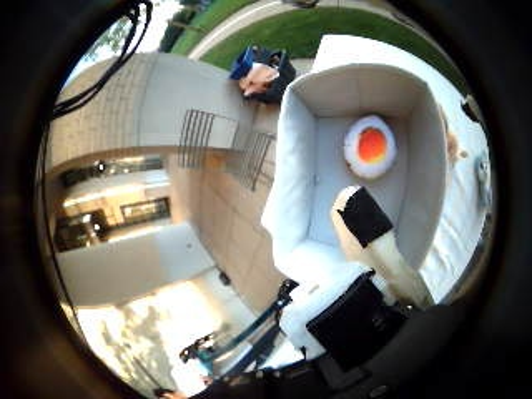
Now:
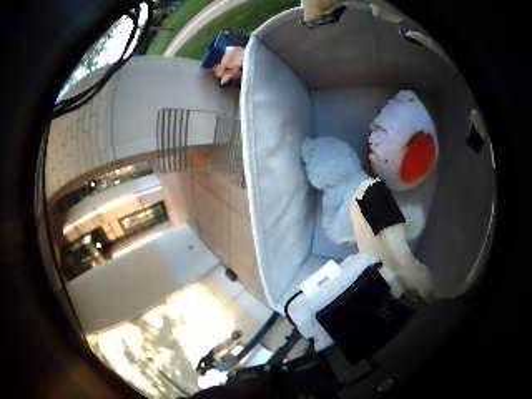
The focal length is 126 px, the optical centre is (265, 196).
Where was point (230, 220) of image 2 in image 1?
[233, 223]
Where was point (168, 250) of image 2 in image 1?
[166, 244]
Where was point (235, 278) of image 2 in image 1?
[228, 282]
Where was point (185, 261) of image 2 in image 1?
[181, 258]
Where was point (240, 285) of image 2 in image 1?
[231, 290]
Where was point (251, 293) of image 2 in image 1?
[241, 299]
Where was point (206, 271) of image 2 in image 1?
[201, 271]
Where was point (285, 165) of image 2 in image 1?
[295, 162]
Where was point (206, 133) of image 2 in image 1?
[226, 139]
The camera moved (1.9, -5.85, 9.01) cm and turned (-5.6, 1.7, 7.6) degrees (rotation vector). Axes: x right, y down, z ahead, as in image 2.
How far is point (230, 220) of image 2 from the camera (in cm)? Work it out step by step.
In image 1: (233, 223)
Lens distortion: small
Without the rotation = (233, 223) rotated by (5.6, -1.7, -7.6) degrees = (233, 215)
Parallax in y = 215 - 220 = -5 px, too small to triangulate
Estimated depth ≈ 194.0 cm
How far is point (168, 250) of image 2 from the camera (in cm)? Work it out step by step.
In image 1: (166, 244)
Lens distortion: too large to triangulate
Estimated depth ≈ 293.8 cm
